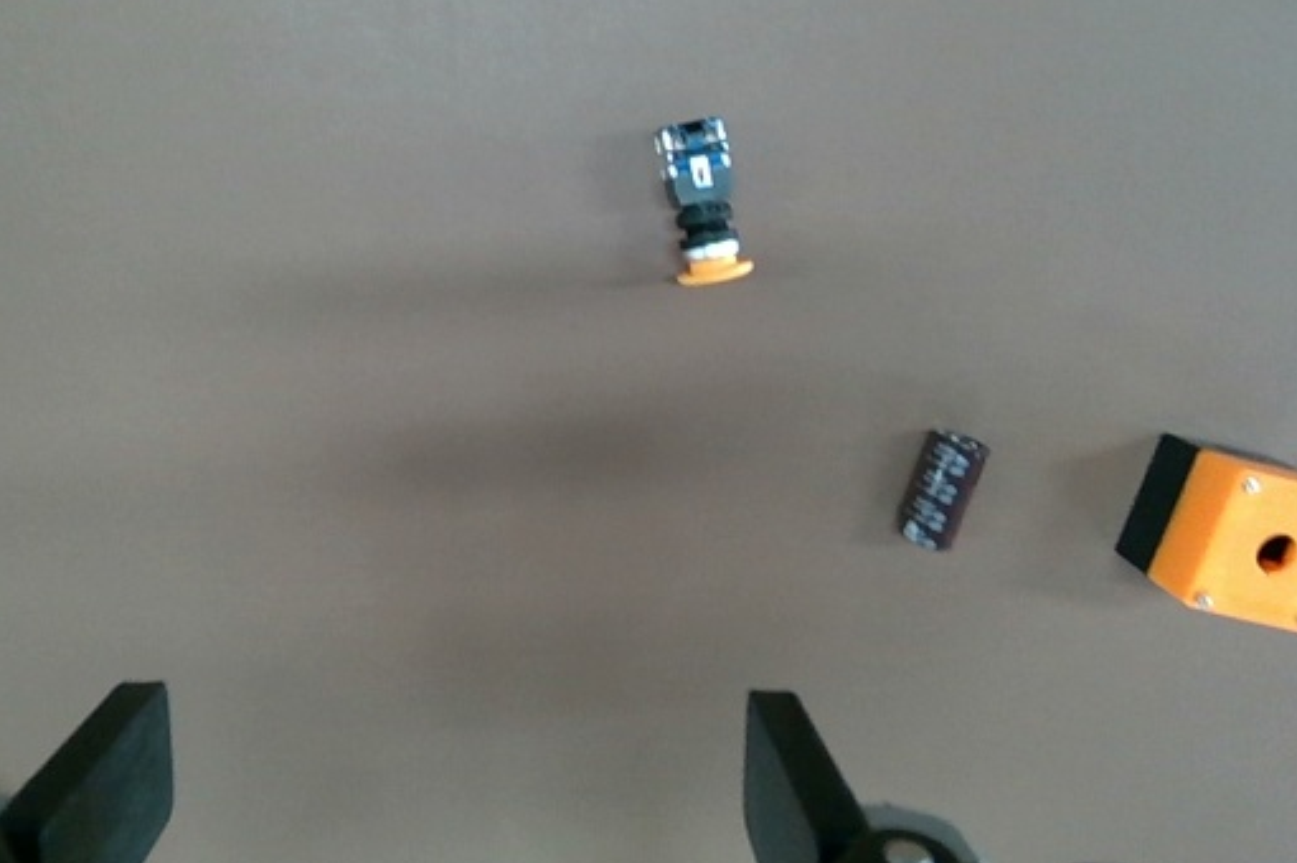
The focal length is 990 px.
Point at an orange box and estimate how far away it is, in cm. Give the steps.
Position in the image: (1227, 529)
Opposite edges: (1214, 613), (1254, 456)
Size in the image = √((1254 - 1214)² + (613 - 456)²) = 162 px
Real size ≈ 8.4 cm
Depth = focal length × real size / size in the image = 990 × 8.4 / 162 = 51.3 cm
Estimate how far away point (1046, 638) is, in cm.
57.8
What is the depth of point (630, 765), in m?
0.596
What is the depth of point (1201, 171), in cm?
51.1
